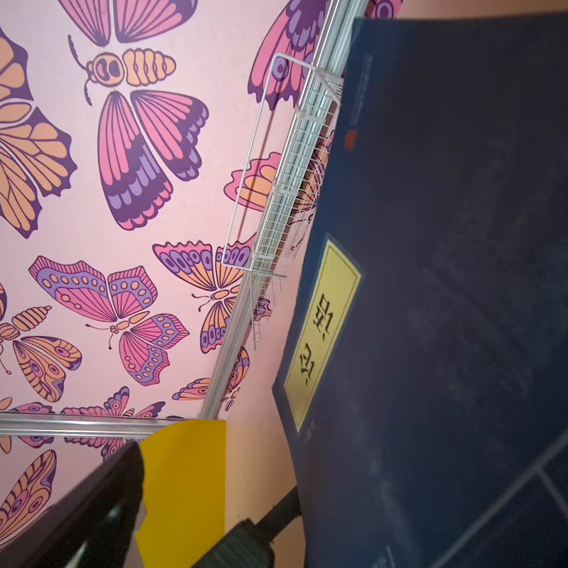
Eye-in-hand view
(1) My fingers need to get to the yellow title label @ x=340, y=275. Left or right, up or down, forward or back, by how much each?
[A] 1.6 cm to the right, 2.9 cm down and 5.8 cm forward
[B] 1.6 cm to the right, 2.9 cm up and 5.8 cm forward
Solution: [B]
